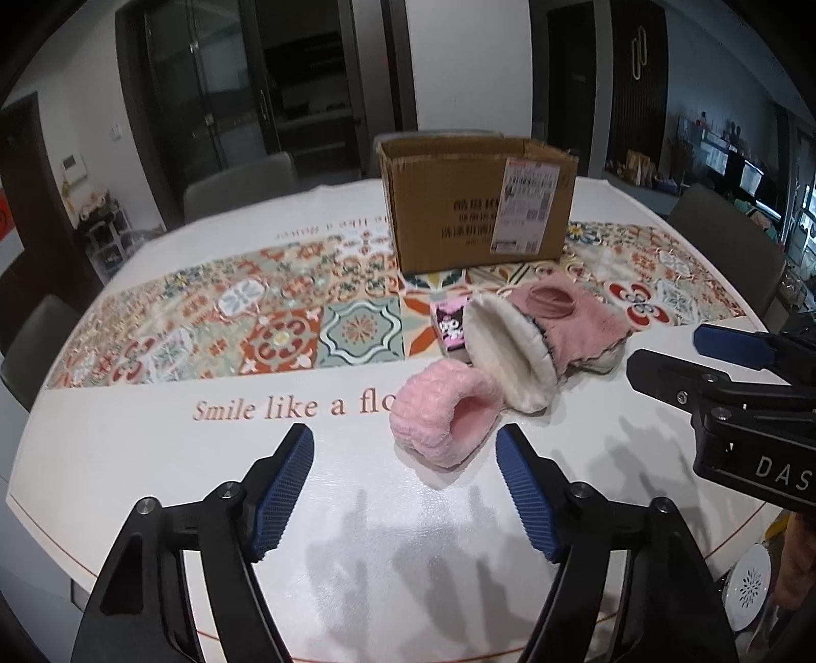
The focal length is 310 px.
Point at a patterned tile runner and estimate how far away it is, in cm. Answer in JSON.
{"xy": [327, 302], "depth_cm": 37.3}
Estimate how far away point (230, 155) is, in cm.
131.8
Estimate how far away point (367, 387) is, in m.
0.28
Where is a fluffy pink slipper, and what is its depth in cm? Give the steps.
Location: (446, 408)
Endpoints: (419, 453), (469, 367)
Size in pixels = √((469 - 419)² + (453 - 367)²) = 99 px
True size ≈ 6.7 cm
Depth = focal length × true size / size in pixels = 310 × 6.7 / 99 = 21.0 cm
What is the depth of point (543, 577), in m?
0.16
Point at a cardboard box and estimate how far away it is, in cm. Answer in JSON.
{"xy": [449, 187], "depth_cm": 30.7}
